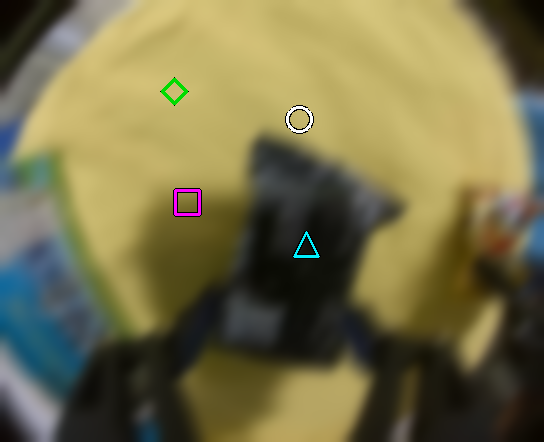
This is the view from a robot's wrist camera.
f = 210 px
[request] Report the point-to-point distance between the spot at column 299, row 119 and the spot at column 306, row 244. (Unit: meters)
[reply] Around 0.059 m.
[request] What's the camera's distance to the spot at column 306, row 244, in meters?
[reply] Around 0.079 m.
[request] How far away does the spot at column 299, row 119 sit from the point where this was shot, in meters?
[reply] Around 0.087 m.
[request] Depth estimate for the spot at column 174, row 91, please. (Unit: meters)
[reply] Around 0.082 m.
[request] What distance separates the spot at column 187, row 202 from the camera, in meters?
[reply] Around 0.100 m.
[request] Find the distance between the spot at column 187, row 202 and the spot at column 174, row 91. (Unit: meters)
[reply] Around 0.064 m.
